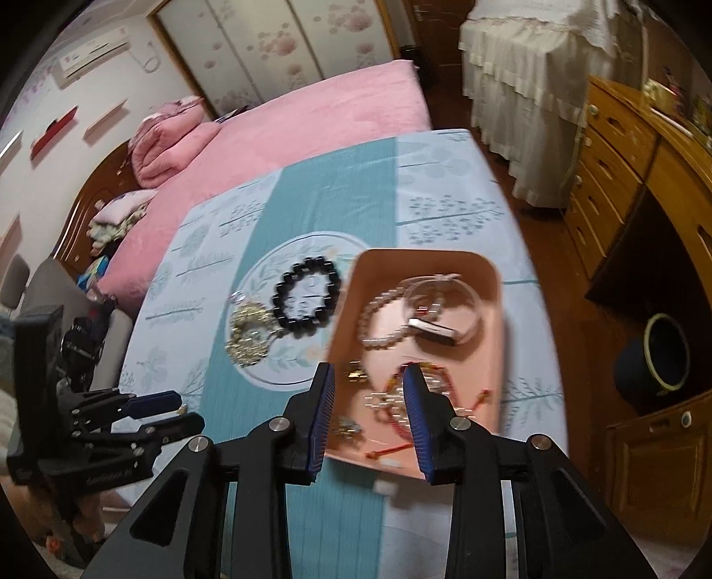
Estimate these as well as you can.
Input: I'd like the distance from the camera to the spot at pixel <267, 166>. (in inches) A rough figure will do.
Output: about 32 in
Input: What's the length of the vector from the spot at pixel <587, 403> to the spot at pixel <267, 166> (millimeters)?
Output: about 1373 mm
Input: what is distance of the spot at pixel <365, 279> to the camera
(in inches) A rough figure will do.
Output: about 10 in
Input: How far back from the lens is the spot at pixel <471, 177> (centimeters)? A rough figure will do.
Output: about 33 cm
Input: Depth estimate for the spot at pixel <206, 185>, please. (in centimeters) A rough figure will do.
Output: about 96 cm
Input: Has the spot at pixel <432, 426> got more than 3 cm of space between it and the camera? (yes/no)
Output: yes
